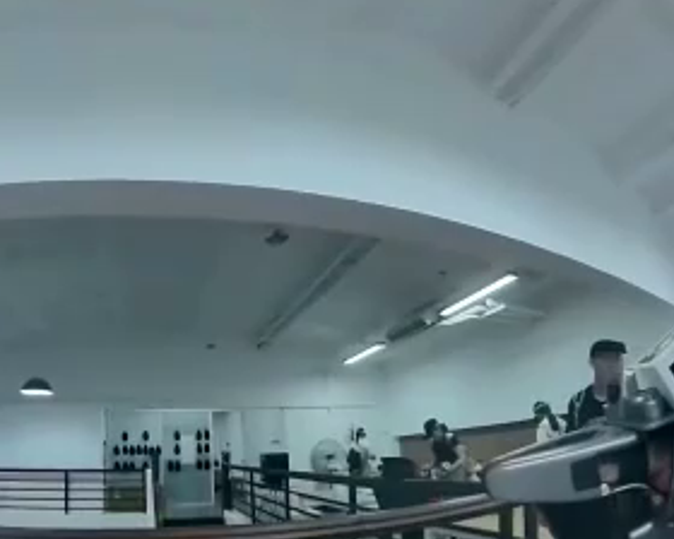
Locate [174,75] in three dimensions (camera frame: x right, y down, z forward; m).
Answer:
(-0.621, -0.891, 1.502)

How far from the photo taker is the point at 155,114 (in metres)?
1.34

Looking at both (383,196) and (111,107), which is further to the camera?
(383,196)

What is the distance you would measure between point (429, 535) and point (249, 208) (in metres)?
2.19

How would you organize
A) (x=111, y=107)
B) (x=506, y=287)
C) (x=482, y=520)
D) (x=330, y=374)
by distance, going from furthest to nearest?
(x=330, y=374), (x=506, y=287), (x=482, y=520), (x=111, y=107)

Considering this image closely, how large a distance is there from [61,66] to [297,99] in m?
1.05

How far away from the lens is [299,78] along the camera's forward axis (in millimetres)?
1845

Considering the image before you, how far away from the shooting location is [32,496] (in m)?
3.46

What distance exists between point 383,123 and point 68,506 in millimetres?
6305

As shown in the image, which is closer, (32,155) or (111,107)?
(32,155)

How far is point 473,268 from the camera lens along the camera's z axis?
495.4 cm

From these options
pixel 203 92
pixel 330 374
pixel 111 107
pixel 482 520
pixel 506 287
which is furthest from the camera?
pixel 330 374

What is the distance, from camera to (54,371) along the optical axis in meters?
4.16

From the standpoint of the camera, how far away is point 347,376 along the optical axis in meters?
6.38

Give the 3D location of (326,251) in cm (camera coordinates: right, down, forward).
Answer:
(-11.7, -19.9, 427.6)

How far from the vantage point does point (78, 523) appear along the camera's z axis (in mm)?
3647

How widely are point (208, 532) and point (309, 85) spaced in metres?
1.95

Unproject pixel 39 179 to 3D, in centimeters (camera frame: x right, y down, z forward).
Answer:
(-94.6, -38.6, 99.4)

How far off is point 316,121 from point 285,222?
50.6 centimetres

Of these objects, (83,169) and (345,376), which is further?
(345,376)

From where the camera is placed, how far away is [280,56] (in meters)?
1.88

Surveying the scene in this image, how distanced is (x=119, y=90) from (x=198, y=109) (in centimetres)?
34.0

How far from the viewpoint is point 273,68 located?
5.897 ft
